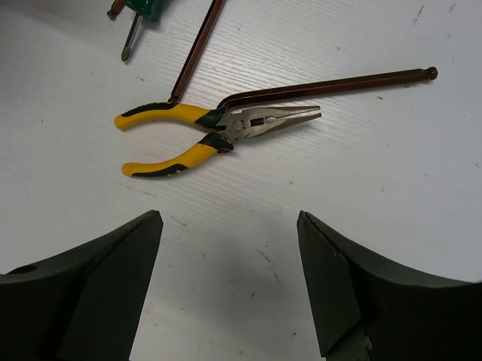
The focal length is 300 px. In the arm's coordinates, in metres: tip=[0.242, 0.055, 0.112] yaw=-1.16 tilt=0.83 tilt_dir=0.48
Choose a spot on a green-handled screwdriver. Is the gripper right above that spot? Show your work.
Green-handled screwdriver: at (147, 10)
Going straight down, the gripper lands at: (243, 196)
Error right in the image ≈ -0.072 m
Error up in the image ≈ 0.145 m
Image right, in the arm's axes = (cos(yaw), sin(yaw)) = (cos(-1.16), sin(-1.16)) = (0.399, -0.917)
Image up, in the arm's axes = (-sin(yaw), cos(yaw)) = (0.917, 0.399)
Move = error right × image right + error up × image up = -0.072 × (0.399, -0.917) + 0.145 × (0.917, 0.399) = (0.104, 0.124) m
Goal = tip + move = (0.242, 0.055) + (0.104, 0.124) = (0.346, 0.179) m
Length of the move = √(0.104² + 0.124²) = 0.162 m
Lined up (within 0.02 m)? 0.162 ≥ 0.02, so no
